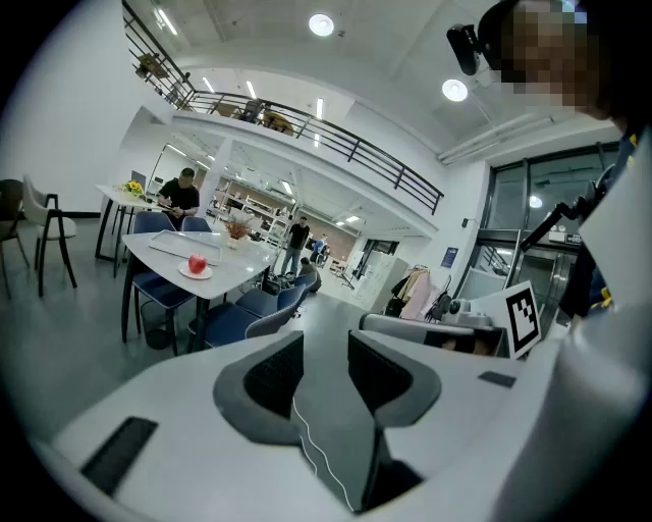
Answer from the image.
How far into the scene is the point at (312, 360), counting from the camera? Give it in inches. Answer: 56.4 in.
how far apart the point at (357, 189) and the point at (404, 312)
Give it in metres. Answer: 2.693 m.
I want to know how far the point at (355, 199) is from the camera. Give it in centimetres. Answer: 428.9 cm.
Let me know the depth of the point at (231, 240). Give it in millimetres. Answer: 1089 mm.
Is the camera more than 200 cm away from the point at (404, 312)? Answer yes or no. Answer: Yes.
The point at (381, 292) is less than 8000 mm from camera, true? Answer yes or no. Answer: Yes.
